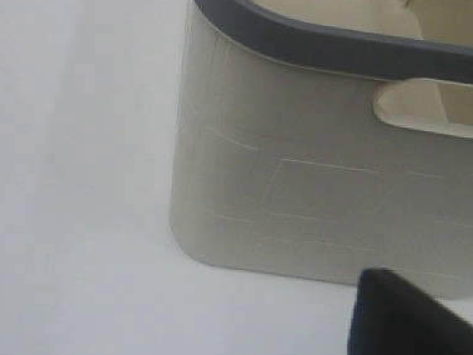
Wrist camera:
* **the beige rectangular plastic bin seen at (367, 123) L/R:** right
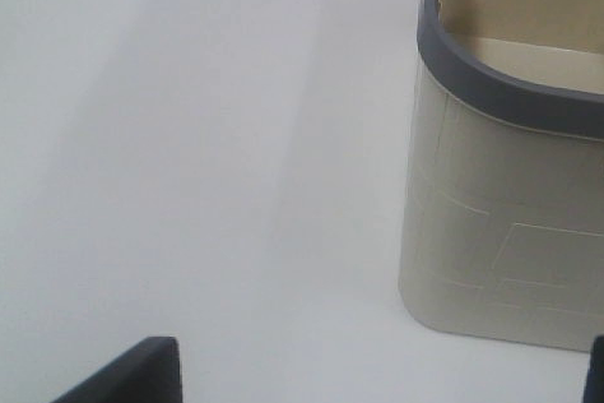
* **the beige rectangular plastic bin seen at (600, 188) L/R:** right
